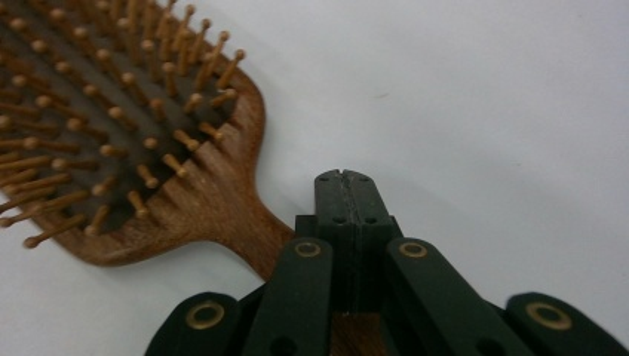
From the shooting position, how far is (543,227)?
4.84 inches

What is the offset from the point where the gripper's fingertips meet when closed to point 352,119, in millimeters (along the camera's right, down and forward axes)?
(7, -30, 19)

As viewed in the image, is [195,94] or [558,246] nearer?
[195,94]

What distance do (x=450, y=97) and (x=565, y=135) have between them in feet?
0.167

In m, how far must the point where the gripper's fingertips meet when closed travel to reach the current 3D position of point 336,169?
0.014

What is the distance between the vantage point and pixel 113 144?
0.089 metres

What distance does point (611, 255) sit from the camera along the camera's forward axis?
0.398ft

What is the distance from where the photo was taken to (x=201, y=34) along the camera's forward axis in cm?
9.3

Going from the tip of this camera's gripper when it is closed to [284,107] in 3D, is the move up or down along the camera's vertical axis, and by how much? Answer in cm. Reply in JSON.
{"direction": "up", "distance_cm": 3.5}

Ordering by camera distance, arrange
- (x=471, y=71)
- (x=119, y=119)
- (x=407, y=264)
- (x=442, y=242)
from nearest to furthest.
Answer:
(x=407, y=264) → (x=119, y=119) → (x=442, y=242) → (x=471, y=71)

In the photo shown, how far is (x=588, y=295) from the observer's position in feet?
0.383

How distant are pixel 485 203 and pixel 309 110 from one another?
0.078 m

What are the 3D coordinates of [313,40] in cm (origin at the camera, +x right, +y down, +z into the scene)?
(0.0, -6.0, 14.0)

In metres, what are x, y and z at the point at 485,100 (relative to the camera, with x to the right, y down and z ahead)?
(0.074, -0.033, 0.137)

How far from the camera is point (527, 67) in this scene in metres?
0.143

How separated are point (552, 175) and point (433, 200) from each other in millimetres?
52

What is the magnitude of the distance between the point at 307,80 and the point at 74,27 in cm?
7.9

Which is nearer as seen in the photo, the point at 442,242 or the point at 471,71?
the point at 442,242

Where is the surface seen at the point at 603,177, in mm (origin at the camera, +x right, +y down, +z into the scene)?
(118, 0, 130)

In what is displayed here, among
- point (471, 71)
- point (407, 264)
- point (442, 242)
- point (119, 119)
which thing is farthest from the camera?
point (471, 71)

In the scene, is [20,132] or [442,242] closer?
[20,132]

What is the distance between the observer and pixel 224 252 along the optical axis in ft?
0.371

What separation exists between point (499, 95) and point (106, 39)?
149mm

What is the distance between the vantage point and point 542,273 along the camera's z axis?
0.387 ft

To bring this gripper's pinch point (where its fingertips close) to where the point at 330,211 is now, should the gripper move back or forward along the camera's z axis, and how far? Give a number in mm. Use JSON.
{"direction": "back", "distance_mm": 32}

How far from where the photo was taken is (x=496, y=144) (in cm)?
13.2

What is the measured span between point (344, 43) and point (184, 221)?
101mm
